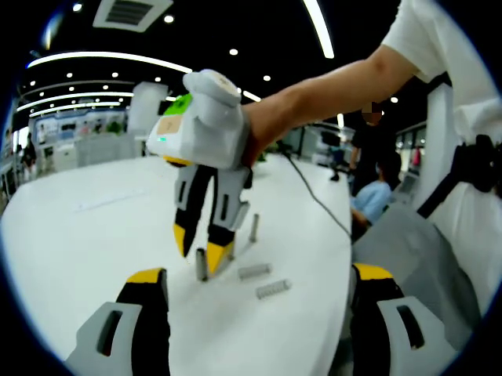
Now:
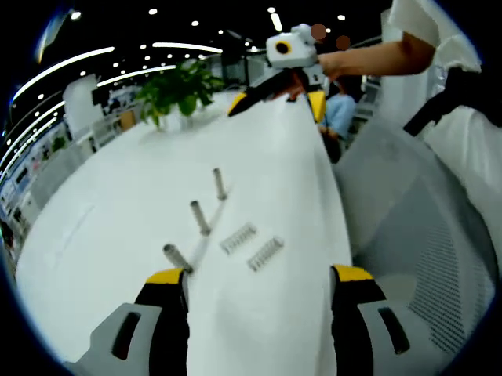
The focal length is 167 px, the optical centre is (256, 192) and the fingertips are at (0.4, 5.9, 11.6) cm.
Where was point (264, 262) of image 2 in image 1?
[269, 295]
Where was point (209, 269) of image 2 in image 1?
[222, 284]
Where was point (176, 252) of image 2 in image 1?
[205, 258]
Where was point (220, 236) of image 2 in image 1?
[241, 264]
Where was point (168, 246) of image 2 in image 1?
[201, 249]
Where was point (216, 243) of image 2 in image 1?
[235, 268]
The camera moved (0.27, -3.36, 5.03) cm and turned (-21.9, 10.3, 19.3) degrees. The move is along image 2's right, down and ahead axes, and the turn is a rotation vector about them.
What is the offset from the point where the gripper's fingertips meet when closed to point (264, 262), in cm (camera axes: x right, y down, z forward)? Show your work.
In image 1: (269, 295)
Lens distortion: too large to triangulate
Depth by eye: about 19.2 cm
Right of the camera: about 1.0 cm
Down from the camera: about 8.6 cm
From the fingertips = (right, down, depth) - fingertips = (1.0, 8.6, 19.2) - (0.4, 5.9, 11.6) = (0.6, 2.7, 7.6) cm
Would closing now pinch that exact spot? no
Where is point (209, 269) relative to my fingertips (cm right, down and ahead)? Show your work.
In image 1: (222, 284)
Lens distortion: too large to triangulate
Depth by eye: about 18.5 cm
Right of the camera: about -5.7 cm
Down from the camera: about 9.6 cm
From the fingertips = (right, down, depth) - fingertips = (-5.7, 9.6, 18.5) - (0.4, 5.9, 11.6) = (-6.1, 3.7, 6.9) cm
Would closing now pinch that exact spot? no
